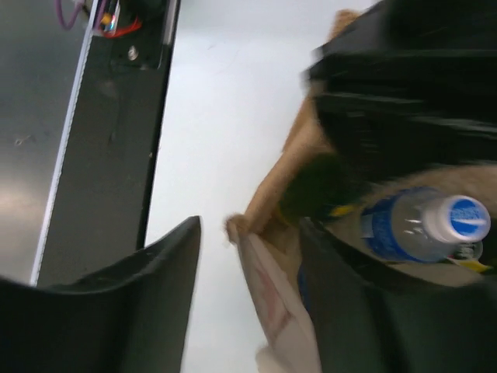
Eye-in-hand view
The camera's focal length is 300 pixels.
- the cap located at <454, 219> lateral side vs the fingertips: right
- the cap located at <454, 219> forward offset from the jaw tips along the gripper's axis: 1.0 in
